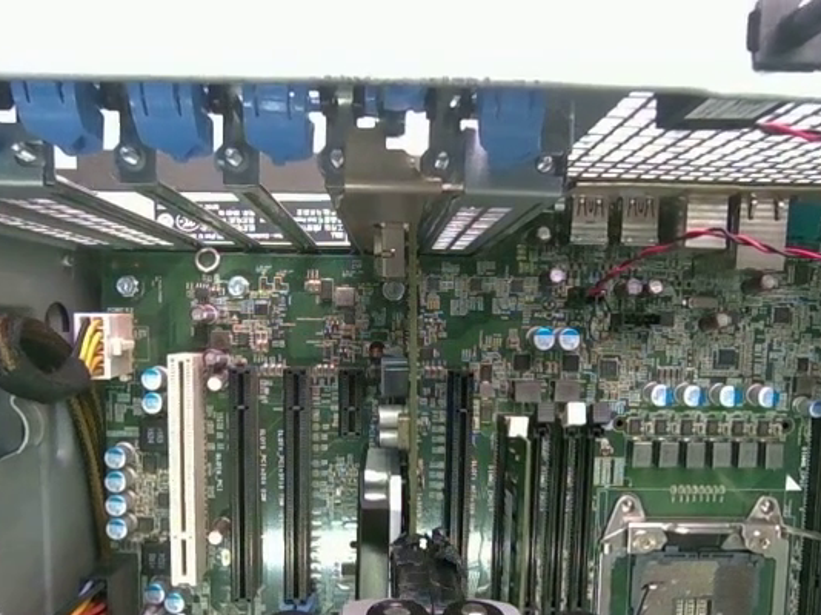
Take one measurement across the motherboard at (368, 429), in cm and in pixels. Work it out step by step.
Real size: about 27.3 cm
Edge pixels: (108, 419), (808, 448)
Size in the image = sqrt((808 - 108)^2 + (448 - 419)^2) = 701 px
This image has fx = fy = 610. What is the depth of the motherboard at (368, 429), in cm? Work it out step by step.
Depth = focal length * real size / size in the image = 610 * 27.3 / 701 = 23.8 cm
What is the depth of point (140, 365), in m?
0.228
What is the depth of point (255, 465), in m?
0.233
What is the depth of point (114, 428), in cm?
23.0
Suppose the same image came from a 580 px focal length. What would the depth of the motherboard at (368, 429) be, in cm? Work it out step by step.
Depth = focal length * real size / size in the image = 580 * 27.3 / 701 = 22.6 cm
